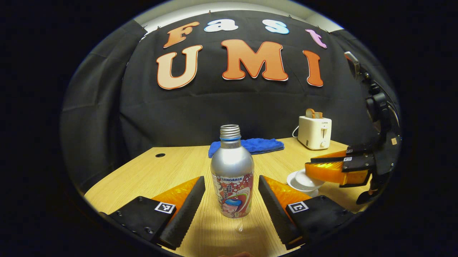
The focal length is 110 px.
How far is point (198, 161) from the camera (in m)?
0.45
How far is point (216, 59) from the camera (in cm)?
52.9
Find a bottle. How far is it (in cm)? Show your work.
Location: (233, 163)
Edges: (210, 170), (253, 172)
Span in the image = sqrt((253 - 210)**2 + (172 - 170)**2) = 43 px
Physical span ~ 5.6 cm
Distance from the camera = focal length * physical span / span in the image = 110 * 5.6 / 43 = 14.3 cm
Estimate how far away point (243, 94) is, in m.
0.58
